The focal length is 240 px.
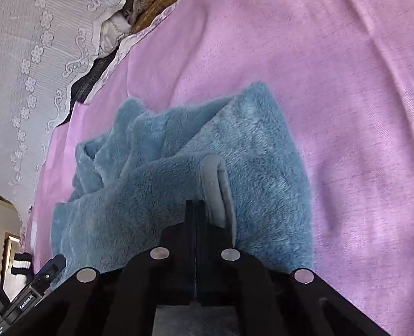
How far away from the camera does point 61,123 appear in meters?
0.58

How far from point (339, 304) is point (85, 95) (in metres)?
0.68

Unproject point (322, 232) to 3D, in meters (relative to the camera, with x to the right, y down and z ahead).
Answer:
(0.052, 0.030, 0.094)

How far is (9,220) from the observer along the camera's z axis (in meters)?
1.37

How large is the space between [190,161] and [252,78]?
2.77 inches

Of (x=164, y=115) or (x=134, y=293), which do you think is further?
(x=164, y=115)

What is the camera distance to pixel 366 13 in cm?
8.9

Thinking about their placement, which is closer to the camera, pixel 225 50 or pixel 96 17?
pixel 225 50

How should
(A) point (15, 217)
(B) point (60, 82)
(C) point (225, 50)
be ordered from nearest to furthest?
1. (C) point (225, 50)
2. (B) point (60, 82)
3. (A) point (15, 217)

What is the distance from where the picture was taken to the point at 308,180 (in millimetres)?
106

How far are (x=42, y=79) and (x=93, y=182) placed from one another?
0.46m

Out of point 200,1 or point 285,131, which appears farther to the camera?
point 200,1

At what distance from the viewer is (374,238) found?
0.249ft

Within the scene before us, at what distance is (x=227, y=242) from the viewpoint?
0.10 meters

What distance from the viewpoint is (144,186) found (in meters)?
0.15

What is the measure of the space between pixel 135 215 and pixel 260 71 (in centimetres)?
12.7

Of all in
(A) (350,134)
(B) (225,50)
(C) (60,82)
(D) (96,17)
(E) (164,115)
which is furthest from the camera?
(C) (60,82)

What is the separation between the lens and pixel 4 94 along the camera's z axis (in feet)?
1.61

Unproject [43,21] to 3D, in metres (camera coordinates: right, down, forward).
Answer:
(-0.366, -0.322, 0.352)

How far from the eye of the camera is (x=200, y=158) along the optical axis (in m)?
0.12

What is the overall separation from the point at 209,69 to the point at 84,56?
457 mm

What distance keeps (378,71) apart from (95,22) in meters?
0.51

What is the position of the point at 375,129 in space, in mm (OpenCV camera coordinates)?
(77, -16, 86)
